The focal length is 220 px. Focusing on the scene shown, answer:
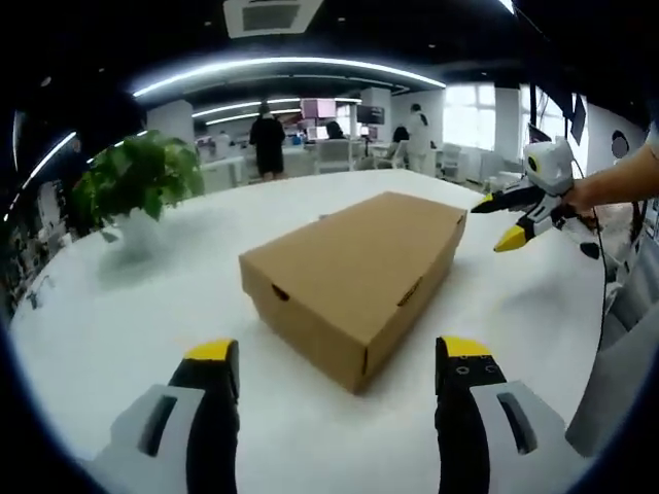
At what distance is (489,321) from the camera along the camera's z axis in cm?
21.6

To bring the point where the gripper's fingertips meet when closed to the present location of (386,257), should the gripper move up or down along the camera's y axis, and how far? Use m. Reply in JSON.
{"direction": "up", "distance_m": 0.039}

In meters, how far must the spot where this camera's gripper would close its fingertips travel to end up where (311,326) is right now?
0.032

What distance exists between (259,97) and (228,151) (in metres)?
1.855

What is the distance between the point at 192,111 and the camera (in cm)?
375.1

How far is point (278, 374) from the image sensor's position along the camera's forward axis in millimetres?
180

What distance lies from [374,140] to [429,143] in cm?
103.6

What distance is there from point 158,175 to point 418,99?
264.52 inches

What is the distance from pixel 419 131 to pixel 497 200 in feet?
11.584

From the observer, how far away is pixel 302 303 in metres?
0.147

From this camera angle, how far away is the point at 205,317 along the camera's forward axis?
0.791 ft

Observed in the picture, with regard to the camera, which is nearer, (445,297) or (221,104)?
(445,297)

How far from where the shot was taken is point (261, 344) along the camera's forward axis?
0.696 feet

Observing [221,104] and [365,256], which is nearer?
[365,256]

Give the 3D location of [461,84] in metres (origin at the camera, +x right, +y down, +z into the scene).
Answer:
(3.074, -3.983, 3.623)

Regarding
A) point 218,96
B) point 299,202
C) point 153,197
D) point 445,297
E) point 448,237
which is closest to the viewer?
point 448,237

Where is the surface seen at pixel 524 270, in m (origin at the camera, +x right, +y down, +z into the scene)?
(0.354, 0.047, 0.297)

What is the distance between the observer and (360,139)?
3611 mm

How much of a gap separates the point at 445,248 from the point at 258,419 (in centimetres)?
24.9

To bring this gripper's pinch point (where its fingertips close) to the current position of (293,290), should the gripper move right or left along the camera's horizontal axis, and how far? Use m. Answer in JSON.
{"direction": "left", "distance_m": 0.030}

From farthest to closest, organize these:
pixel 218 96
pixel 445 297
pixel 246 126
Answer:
pixel 246 126 > pixel 218 96 > pixel 445 297

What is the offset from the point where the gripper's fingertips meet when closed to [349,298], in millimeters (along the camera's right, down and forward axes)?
(11, -13, 25)

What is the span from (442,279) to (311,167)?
2.922 meters

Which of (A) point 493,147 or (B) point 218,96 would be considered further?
(B) point 218,96

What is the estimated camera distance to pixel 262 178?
2772 mm

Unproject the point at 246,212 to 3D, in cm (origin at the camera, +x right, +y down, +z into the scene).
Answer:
(-26.9, -9.7, 59.9)

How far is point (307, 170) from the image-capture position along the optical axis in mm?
2927
